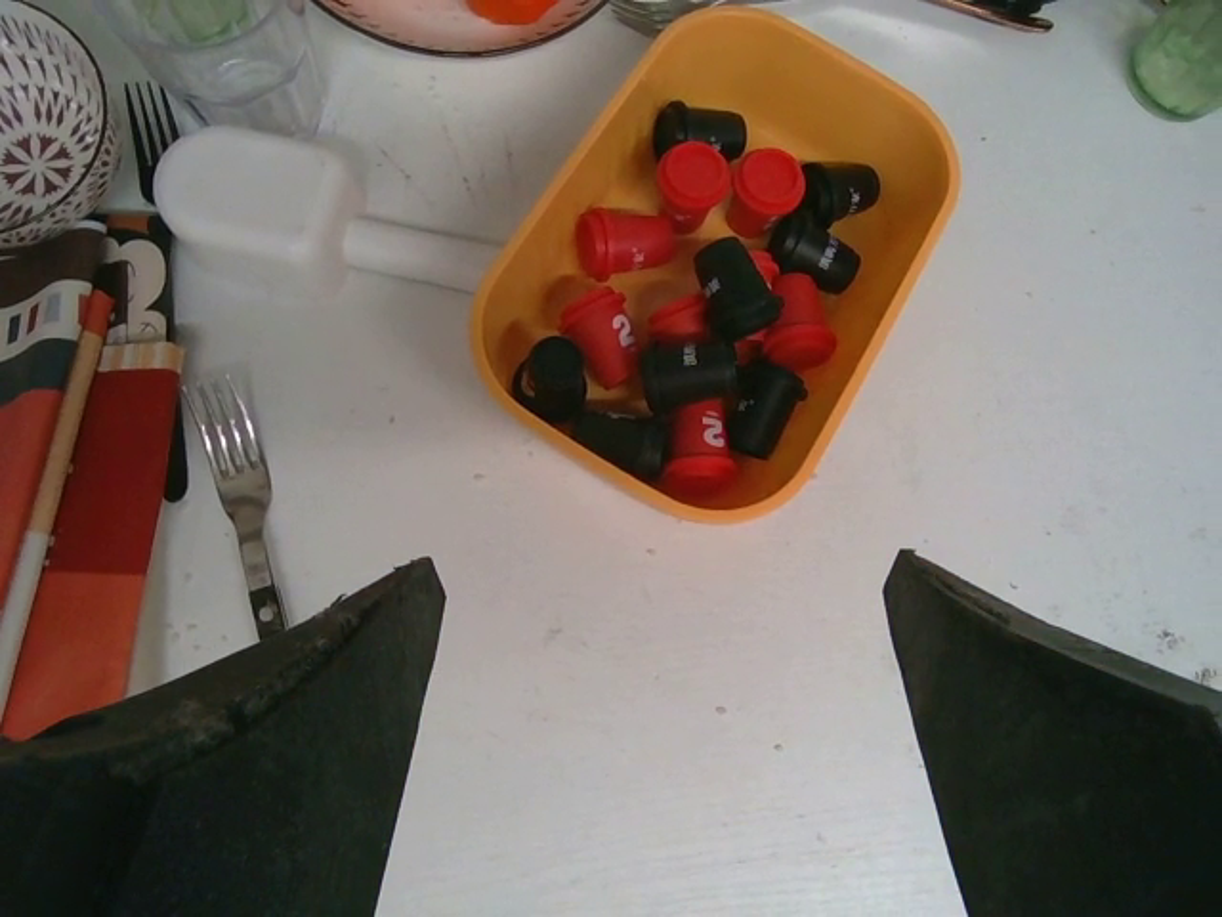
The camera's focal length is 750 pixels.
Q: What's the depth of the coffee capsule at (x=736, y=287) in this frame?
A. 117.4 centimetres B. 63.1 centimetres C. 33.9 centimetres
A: C
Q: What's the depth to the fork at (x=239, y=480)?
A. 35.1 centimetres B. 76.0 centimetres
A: A
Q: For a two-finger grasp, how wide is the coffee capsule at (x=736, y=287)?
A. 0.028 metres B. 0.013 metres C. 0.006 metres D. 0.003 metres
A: A
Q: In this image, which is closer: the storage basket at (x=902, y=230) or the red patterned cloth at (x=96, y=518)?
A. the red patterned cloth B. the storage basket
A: A
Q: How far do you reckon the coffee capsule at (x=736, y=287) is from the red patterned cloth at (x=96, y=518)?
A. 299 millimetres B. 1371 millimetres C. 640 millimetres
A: A
